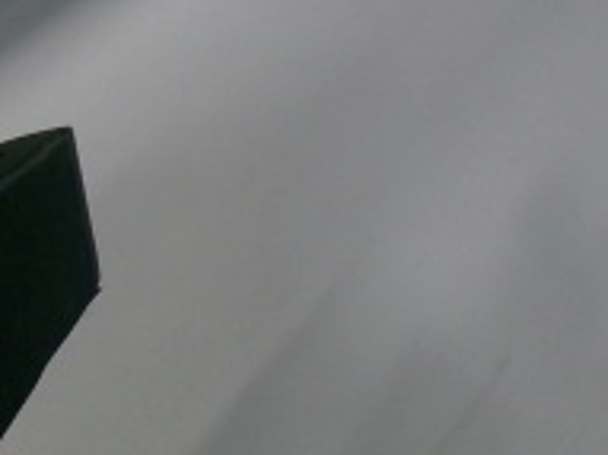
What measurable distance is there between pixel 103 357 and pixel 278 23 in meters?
0.10

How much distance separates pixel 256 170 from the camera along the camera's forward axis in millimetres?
165

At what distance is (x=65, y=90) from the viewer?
0.18m

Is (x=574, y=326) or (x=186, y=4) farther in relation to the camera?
(x=186, y=4)

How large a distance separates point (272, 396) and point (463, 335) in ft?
0.13

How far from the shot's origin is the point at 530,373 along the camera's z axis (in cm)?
13.4

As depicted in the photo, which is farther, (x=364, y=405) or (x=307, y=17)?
(x=307, y=17)

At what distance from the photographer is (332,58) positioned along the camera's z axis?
179 millimetres

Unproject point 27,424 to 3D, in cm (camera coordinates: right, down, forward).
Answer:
(-5.3, 3.8, 14.2)

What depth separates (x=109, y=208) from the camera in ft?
0.54

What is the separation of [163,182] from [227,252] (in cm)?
2.5

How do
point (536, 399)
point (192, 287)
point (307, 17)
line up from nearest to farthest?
point (536, 399)
point (192, 287)
point (307, 17)

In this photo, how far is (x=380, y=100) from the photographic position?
6.71 inches

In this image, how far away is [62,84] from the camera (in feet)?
0.60

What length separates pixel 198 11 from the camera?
0.632 feet

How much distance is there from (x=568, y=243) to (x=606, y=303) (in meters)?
0.01

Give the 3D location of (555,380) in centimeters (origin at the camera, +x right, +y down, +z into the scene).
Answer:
(4.9, 3.0, 13.3)

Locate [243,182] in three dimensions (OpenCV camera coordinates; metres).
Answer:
(-0.014, -0.011, 0.163)

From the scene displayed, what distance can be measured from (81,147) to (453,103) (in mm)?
92

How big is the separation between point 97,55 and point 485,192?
10.9cm

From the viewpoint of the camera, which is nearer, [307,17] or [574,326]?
[574,326]

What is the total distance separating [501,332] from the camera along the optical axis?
0.455 ft

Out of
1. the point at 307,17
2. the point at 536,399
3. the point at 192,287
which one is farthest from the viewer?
the point at 307,17
